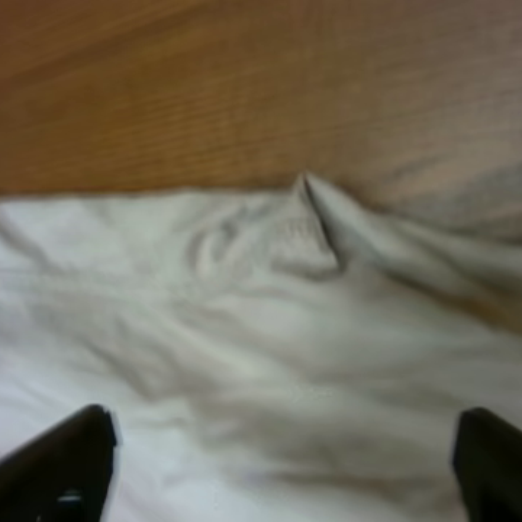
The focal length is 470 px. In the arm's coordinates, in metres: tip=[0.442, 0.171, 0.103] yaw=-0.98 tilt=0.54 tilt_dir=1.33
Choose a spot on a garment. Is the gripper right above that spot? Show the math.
Garment: pixel (286, 328)
Where the gripper would land: (384, 335)
Offset right in the image ≈ -0.043 m
Offset up in the image ≈ 0.000 m
Image right, in the arm's axes = (cos(yaw), sin(yaw)) = (cos(-0.98), sin(-0.98)) = (0.557, -0.830)
Image up, in the arm's axes = (-sin(yaw), cos(yaw)) = (0.830, 0.557)
Move = offset right × image right + offset up × image up = -0.043 × (0.557, -0.830) + 0.000 × (0.830, 0.557) = (-0.024, 0.036) m
New position = tip + move = (0.442, 0.171) + (-0.024, 0.036) = (0.418, 0.207) m
Distance to move = √((-0.024)² + 0.036²) = 0.043 m
Lined up (within 0.02 m)? 0.043 ≥ 0.02, so no
